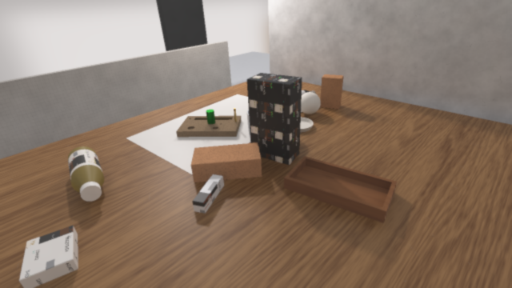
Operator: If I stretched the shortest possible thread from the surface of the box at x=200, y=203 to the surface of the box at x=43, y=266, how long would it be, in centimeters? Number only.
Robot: 16.5
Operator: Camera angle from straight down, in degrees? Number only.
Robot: 61
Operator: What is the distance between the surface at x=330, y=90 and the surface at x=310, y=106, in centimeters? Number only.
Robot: 9.3
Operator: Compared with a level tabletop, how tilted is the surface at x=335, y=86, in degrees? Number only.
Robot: 90
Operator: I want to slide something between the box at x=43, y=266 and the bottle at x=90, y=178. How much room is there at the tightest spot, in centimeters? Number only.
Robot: 6.0
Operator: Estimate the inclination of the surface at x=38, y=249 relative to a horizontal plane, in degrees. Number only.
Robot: 0
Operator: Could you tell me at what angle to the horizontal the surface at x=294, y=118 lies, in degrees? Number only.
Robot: 90
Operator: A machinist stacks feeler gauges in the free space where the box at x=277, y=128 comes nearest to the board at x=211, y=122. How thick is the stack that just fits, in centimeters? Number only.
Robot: 7.8
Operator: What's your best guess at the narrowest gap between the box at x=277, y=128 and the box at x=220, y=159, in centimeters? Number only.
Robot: 1.0
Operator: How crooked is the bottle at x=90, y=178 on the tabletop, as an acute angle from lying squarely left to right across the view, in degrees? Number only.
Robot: 56
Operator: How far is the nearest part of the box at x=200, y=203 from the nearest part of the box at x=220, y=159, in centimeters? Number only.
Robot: 0.8
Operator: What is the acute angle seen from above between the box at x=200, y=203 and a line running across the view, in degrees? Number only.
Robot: 72
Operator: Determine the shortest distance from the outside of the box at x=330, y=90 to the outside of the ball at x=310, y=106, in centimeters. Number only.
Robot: 2.9
